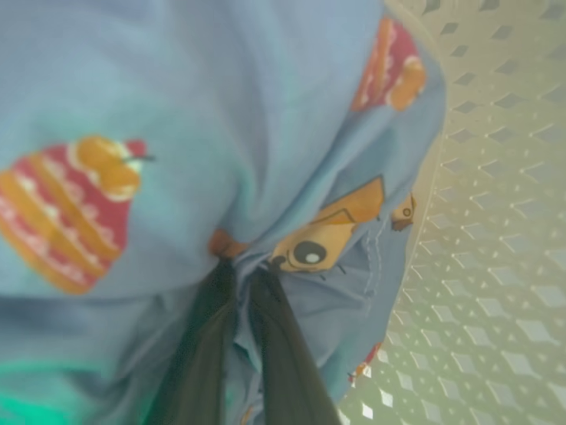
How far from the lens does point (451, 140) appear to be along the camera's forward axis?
0.382 feet

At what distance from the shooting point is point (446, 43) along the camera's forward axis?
0.099m

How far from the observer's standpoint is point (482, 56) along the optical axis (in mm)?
98

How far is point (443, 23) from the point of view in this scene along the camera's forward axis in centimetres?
9.5

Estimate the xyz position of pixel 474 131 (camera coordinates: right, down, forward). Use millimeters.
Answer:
(68, -29, 110)

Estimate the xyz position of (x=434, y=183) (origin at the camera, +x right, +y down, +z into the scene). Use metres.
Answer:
(0.062, -0.012, 0.127)

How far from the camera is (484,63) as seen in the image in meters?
0.099

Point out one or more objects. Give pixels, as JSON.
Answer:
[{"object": "clothes", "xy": [68, 82]}, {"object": "basket", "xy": [523, 206]}]

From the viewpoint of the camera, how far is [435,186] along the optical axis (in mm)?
126

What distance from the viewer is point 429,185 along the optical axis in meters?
0.128

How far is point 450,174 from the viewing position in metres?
0.121
